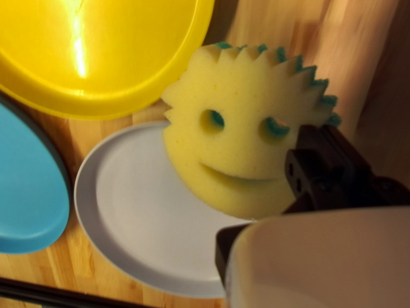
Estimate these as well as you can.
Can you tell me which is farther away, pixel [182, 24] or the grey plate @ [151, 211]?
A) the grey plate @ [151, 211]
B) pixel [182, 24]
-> A)
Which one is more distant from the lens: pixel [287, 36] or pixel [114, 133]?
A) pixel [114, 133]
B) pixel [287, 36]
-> A)
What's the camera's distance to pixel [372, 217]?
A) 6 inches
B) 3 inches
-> B)
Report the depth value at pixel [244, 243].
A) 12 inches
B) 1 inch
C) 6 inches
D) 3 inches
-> D)
